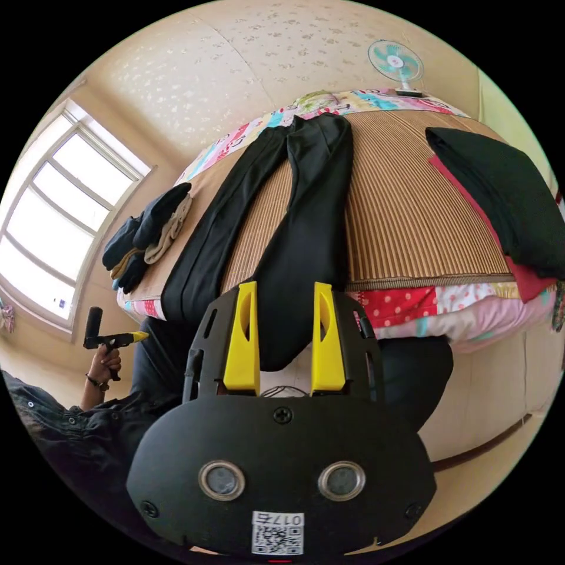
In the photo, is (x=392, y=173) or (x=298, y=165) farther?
(x=298, y=165)

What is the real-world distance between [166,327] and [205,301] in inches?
10.62

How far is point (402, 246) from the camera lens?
172 mm

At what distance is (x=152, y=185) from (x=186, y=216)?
1.447 metres

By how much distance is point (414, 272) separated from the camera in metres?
0.154

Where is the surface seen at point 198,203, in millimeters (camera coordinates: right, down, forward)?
(-337, -334, 552)

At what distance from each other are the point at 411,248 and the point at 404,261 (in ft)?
0.074

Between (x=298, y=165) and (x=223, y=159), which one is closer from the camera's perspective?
(x=298, y=165)

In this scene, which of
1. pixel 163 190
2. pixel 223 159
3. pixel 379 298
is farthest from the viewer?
pixel 163 190

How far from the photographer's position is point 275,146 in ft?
1.473

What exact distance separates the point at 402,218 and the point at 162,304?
0.576 metres

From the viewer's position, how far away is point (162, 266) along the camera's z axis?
19.06 inches

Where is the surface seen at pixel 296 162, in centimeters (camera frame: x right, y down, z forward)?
(3.5, -30.3, 33.2)

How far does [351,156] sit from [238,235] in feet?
1.005

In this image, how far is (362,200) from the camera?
0.227 metres

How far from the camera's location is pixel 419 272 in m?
0.151

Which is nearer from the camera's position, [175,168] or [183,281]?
[183,281]

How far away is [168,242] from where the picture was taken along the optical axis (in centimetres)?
50.6

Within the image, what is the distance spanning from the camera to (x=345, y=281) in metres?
0.190

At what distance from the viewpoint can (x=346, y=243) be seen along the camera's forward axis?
210 mm

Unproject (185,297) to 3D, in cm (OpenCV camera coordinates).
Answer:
(-22.3, 2.3, 33.8)

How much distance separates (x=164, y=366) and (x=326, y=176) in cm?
59.8

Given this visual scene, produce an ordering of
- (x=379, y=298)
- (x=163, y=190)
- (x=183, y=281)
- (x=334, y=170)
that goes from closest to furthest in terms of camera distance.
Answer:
(x=379, y=298) → (x=334, y=170) → (x=183, y=281) → (x=163, y=190)
